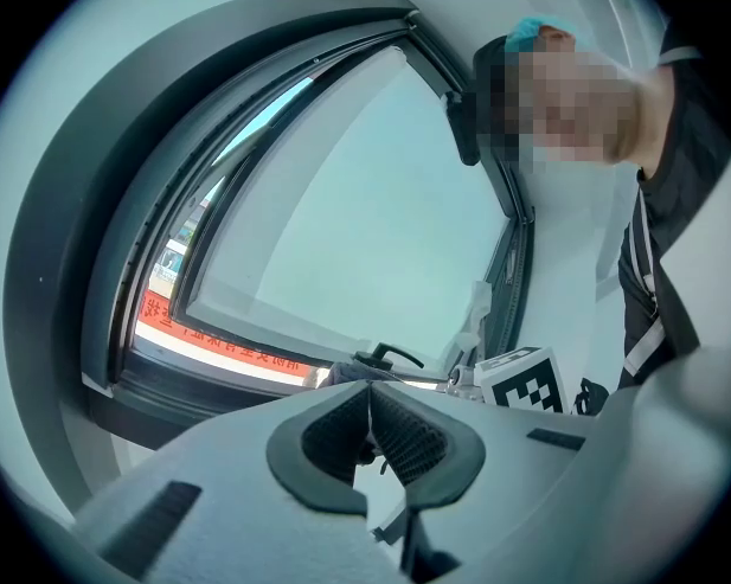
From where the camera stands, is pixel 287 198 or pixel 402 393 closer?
pixel 402 393

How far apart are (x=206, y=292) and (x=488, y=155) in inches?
32.63

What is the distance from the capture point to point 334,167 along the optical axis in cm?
28.9

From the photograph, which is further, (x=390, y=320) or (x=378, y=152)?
(x=390, y=320)

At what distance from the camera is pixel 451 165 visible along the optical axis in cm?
42.4

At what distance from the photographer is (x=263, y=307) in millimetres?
288

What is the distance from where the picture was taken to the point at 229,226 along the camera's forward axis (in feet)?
0.752

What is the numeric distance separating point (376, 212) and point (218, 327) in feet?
1.147

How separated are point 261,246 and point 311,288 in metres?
0.113

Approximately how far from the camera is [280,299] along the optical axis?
0.300 metres

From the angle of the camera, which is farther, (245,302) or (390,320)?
(390,320)

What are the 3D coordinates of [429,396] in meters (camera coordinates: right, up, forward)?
(0.032, -0.053, 0.080)

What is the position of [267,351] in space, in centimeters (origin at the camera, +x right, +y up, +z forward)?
(-16.1, -9.6, 26.3)

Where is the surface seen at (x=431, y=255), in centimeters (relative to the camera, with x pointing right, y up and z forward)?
(17.9, 10.0, 46.2)

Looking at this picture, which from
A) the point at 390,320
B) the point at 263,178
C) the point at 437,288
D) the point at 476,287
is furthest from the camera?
the point at 476,287

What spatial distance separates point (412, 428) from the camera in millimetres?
66

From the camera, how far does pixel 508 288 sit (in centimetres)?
59.3

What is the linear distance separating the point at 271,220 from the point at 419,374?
56.2 cm

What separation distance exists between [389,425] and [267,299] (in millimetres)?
282

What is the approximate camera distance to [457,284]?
0.556 meters

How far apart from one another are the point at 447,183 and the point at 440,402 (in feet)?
1.779

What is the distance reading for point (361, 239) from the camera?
353mm

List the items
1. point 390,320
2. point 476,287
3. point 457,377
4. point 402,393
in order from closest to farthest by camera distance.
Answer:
point 402,393 < point 457,377 < point 390,320 < point 476,287
